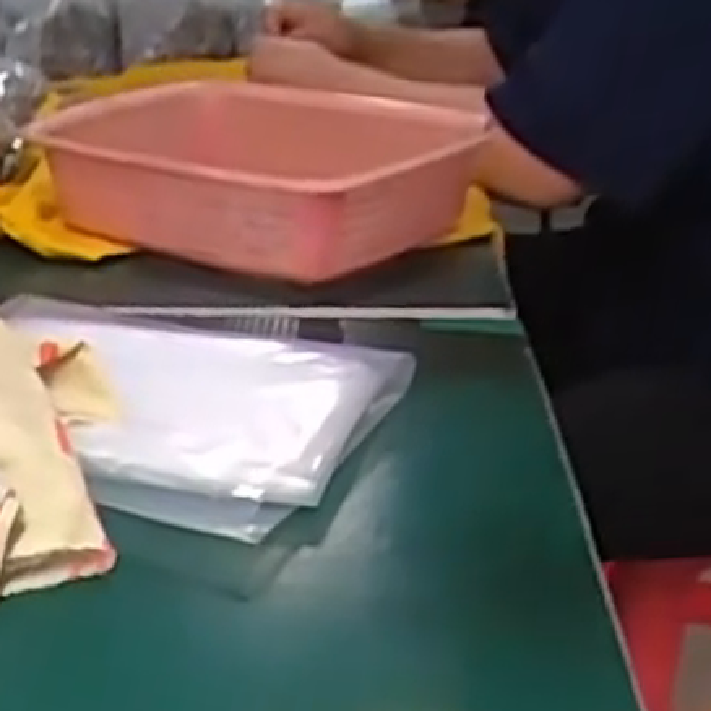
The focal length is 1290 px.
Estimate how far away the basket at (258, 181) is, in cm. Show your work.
Opposite edges: (28, 132), (469, 185)
Real size ≈ 30.5 cm
Apparent size = sqrt((469 - 28)^2 + (185 - 132)^2) = 444 px
Distance = focal length * real size / apparent size = 1290 * 30.5 / 444 = 88.6 cm
